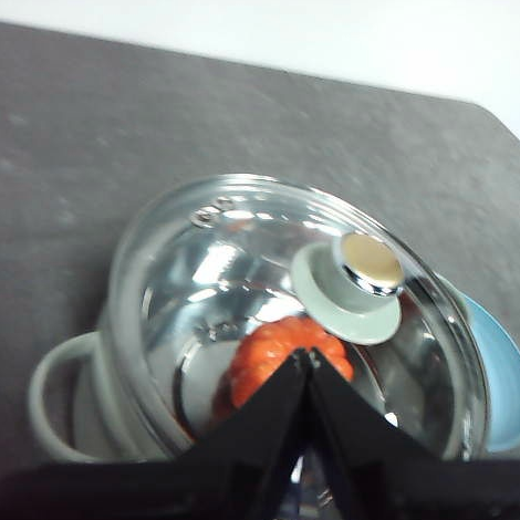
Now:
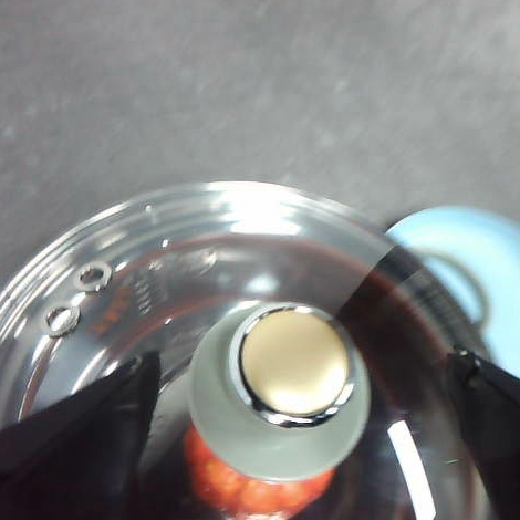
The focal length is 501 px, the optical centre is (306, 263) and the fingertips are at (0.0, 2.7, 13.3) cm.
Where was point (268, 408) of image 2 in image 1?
[358, 277]
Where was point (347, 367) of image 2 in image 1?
[400, 277]
